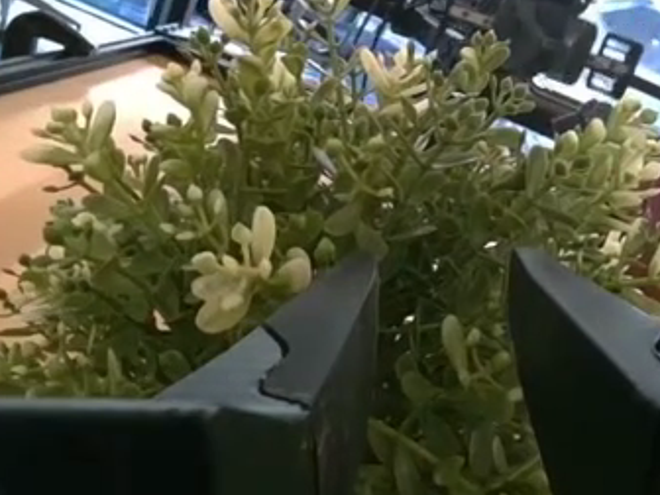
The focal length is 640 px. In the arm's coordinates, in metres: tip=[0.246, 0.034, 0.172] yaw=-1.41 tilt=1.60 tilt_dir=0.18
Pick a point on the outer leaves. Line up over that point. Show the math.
Outer leaves: pixel (244, 258)
Spot straight below the gripper: (376, 419)
Gap right in the image ≈ -0.034 m
Gap up in the image ≈ 0.011 m
Image right, in the arm's axes = (cos(yaw), sin(yaw)) = (cos(-1.41), sin(-1.41)) = (0.160, -0.987)
Image up, in the arm's axes = (-sin(yaw), cos(yaw)) = (0.987, 0.160)
Move = gap right · image right + gap up · image up = -0.034 · (0.160, -0.987) + 0.011 · (0.987, 0.160) = (0.005, 0.035) m
New position = tip + move = (0.246, 0.034) + (0.005, 0.035) = (0.251, 0.069) m
Distance to move = √(0.005² + 0.035²) = 0.035 m
Lined up to begin with (within 0.02 m)? 0.035 ≥ 0.02, so no
